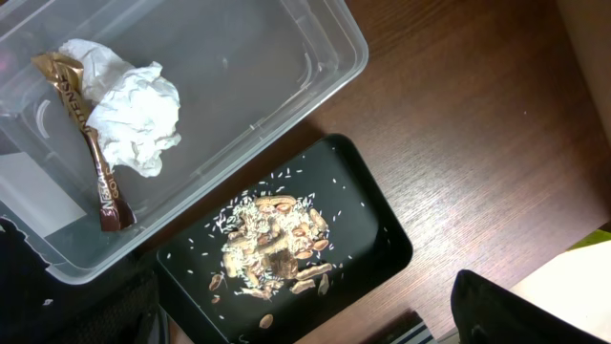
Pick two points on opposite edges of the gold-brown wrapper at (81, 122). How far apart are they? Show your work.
Real span ~ 17.2 cm
Edge pixels: (52, 52), (125, 227)
Apparent span = sqrt((125 - 52)**2 + (227 - 52)**2) = 190 px
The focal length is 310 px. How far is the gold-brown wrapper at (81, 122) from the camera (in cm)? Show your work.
Distance from the camera = focal length * real span / apparent span = 310 * 17.2 / 190 = 28.1 cm
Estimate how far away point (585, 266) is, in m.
0.470
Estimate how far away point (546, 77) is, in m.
0.408
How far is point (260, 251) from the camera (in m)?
0.376
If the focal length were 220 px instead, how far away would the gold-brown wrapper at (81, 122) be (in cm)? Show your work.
Distance from the camera = focal length * real span / apparent span = 220 * 17.2 / 190 = 19.9 cm
